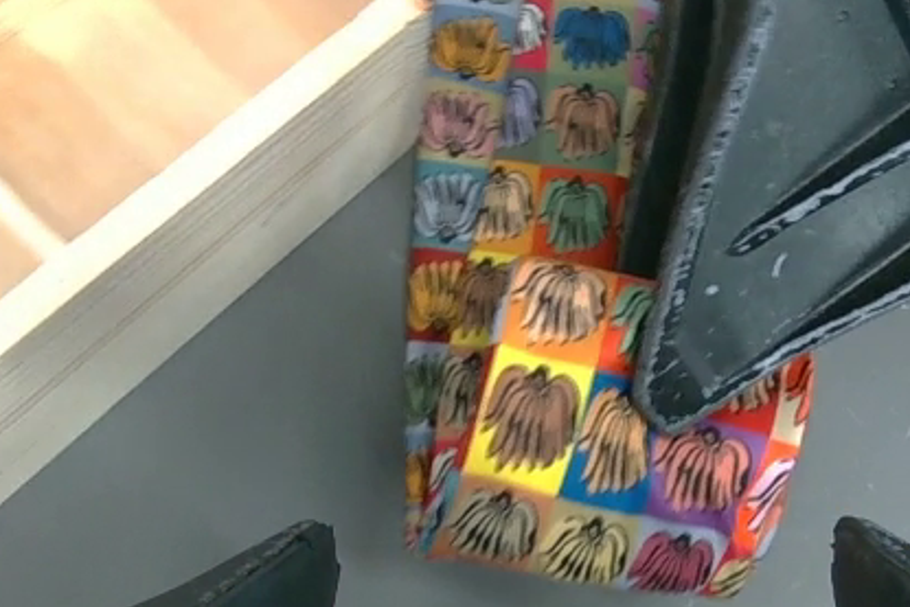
the wooden tray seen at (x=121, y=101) distance from fingertips:
14.7 centimeters
the fabric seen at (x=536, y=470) L-R distance from jaws:
0.8 centimeters to the left
